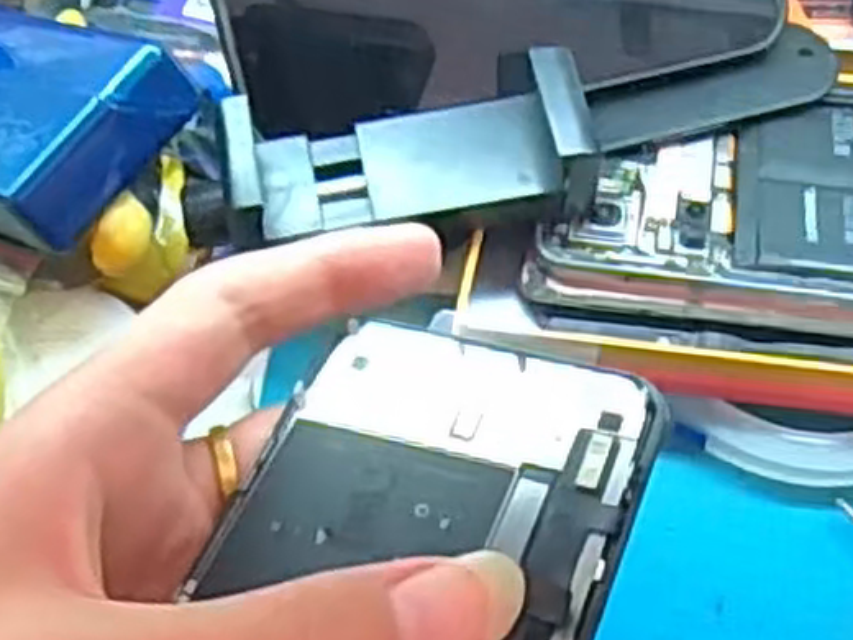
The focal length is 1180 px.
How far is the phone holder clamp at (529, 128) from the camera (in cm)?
28.9
